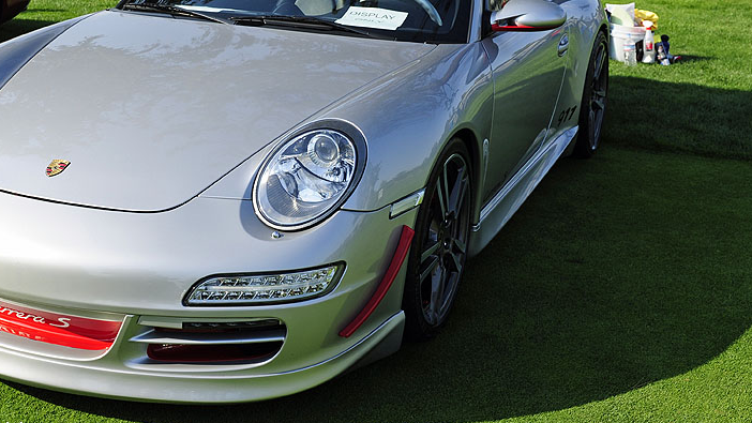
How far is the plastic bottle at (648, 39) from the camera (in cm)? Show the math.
Edge pixels: (649, 20), (649, 63)
Actual size ≈ 34.3 cm
Size in the image = 63 − 20 = 43 px
Focal length ≈ 960 px
Depth = focal length × actual size / size in the image = 960 × 34.3 / 43 = 765.8 cm
